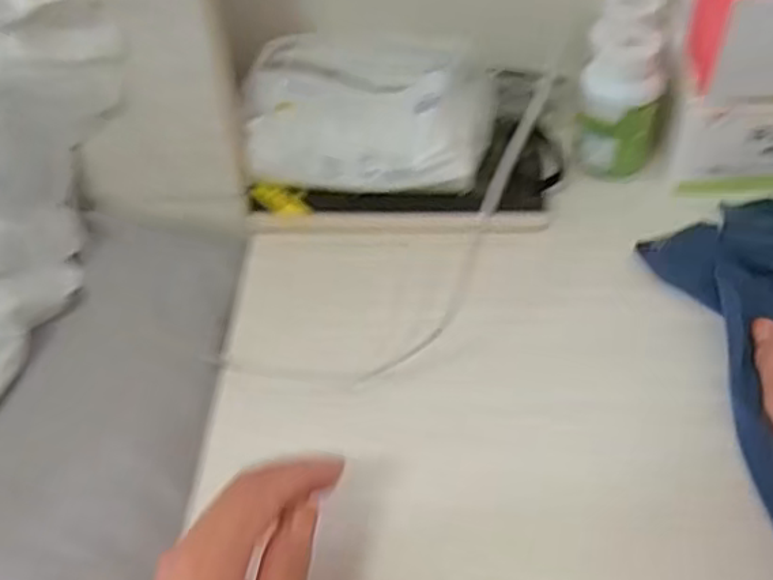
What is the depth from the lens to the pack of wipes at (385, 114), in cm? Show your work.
Opposite edges: (243, 110), (494, 117)
Physical size across the line of sight ≈ 17.7 cm
Size in pixels = √((494 − 243)² + (117 − 110)²) = 251 px
Focal length ≈ 770 px
Distance from the camera = focal length × physical size / size in pixels = 770 × 17.7 / 251 = 54.3 cm
